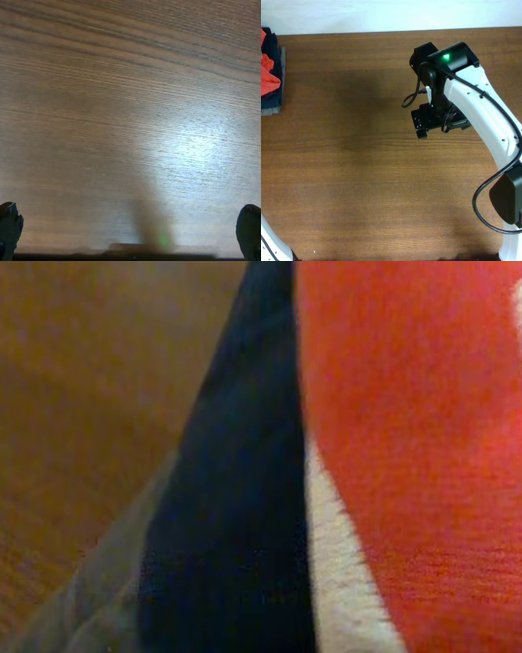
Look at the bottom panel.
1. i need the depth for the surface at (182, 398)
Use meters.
0.212 meters
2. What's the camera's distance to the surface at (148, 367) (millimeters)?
222 millimeters
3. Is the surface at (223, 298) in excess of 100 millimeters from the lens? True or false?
true
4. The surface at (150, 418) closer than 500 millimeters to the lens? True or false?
true
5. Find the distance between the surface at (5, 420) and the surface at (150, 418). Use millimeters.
62 millimeters
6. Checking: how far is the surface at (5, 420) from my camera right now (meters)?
0.223 meters
